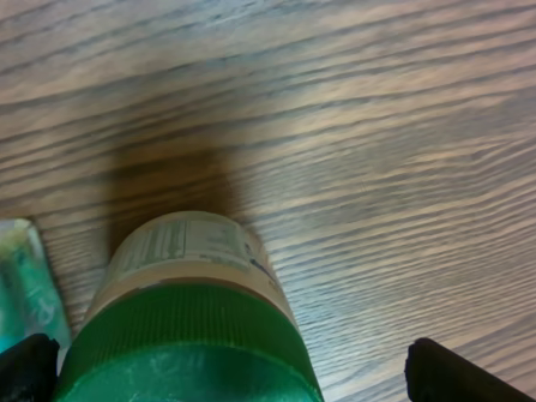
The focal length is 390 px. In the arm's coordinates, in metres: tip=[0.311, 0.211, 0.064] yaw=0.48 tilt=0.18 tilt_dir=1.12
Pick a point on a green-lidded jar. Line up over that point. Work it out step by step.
Green-lidded jar: pixel (187, 361)
Spot straight below the gripper: (240, 357)
Gap right in the picture ≈ -0.012 m
Gap up in the picture ≈ 0.012 m
Picture right, in the arm's axes = (cos(yaw), sin(yaw)) = (cos(0.48), sin(0.48)) = (0.887, 0.462)
Picture up, in the arm's axes = (-sin(yaw), cos(yaw)) = (-0.462, 0.887)
Move = gap right * picture right + gap up * picture up = -0.012 * (0.887, 0.462) + 0.012 * (-0.462, 0.887) = (-0.016, 0.005) m
New position = tip + move = (0.311, 0.211) + (-0.016, 0.005) = (0.295, 0.216) m
Distance to move = sqrt((-0.016)^2 + 0.005^2) = 0.017 m
Lined up to begin with (within 0.02 m)? 0.017 < 0.02, so yes
